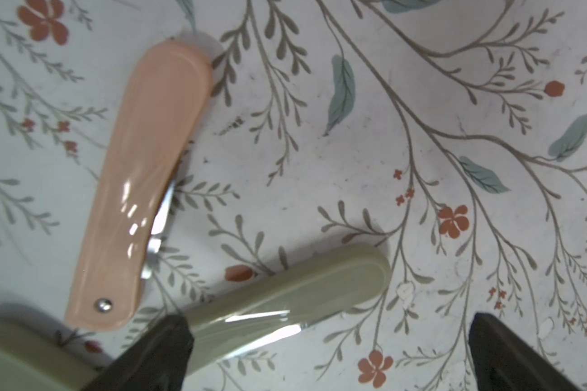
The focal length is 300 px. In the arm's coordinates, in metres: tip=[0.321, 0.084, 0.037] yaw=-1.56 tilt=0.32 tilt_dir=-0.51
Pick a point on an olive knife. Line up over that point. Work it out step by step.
Olive knife: at (290, 294)
Where the gripper would land: (326, 280)
Error right in the picture ~ -0.014 m
Error up in the picture ~ -0.005 m
Picture right, in the arm's axes = (cos(yaw), sin(yaw)) = (cos(-1.56), sin(-1.56)) = (0.011, -1.000)
Picture up, in the arm's axes = (-sin(yaw), cos(yaw)) = (1.000, 0.011)
Move = error right * picture right + error up * picture up = -0.014 * (0.011, -1.000) + (-0.005) * (1.000, 0.011) = (-0.005, 0.014) m
New position = tip + move = (0.321, 0.084) + (-0.005, 0.014) = (0.316, 0.098) m
Length of the move = sqrt((-0.005)**2 + 0.014**2) = 0.015 m
Lined up before moving (within 0.02 m)? 0.015 < 0.02, so yes
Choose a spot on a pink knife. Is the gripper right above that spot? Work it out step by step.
Pink knife: at (145, 181)
Where the gripper would land: (326, 280)
Error right in the picture ~ -0.061 m
Error up in the picture ~ 0.042 m
Picture right, in the arm's axes = (cos(yaw), sin(yaw)) = (cos(-1.56), sin(-1.56)) = (0.011, -1.000)
Picture up, in the arm's axes = (-sin(yaw), cos(yaw)) = (1.000, 0.011)
Move = error right * picture right + error up * picture up = -0.061 * (0.011, -1.000) + 0.042 * (1.000, 0.011) = (0.041, 0.061) m
New position = tip + move = (0.321, 0.084) + (0.041, 0.061) = (0.362, 0.145) m
Length of the move = sqrt(0.041**2 + 0.061**2) = 0.073 m
Lined up (within 0.02 m)? 0.073 >= 0.02, so no
